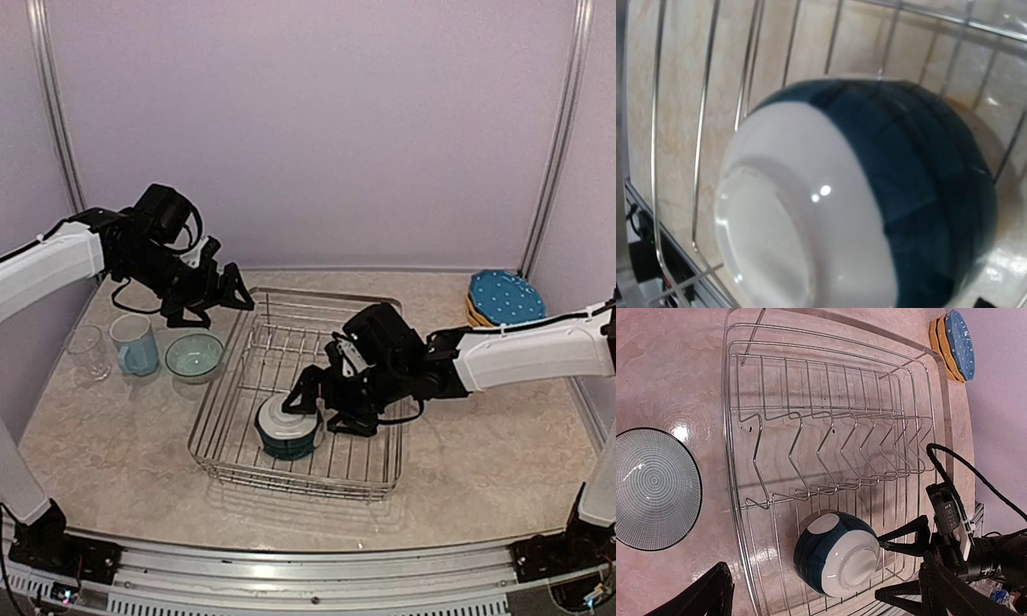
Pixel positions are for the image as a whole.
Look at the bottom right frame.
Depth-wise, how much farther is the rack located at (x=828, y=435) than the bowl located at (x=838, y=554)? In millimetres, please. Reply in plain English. Approximately 86 millimetres.
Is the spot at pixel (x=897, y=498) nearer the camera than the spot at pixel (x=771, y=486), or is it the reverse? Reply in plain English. Pretty sure it's the spot at pixel (x=771, y=486).
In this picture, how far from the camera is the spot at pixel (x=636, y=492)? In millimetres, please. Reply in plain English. 184 millimetres from the camera.
